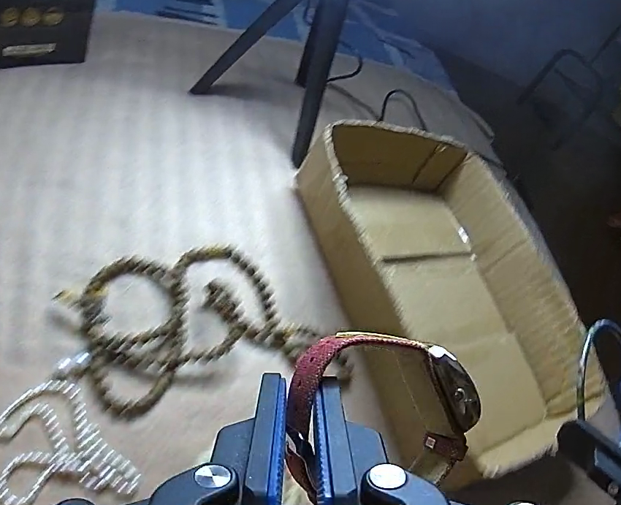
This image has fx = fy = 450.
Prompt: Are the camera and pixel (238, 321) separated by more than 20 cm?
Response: Yes.

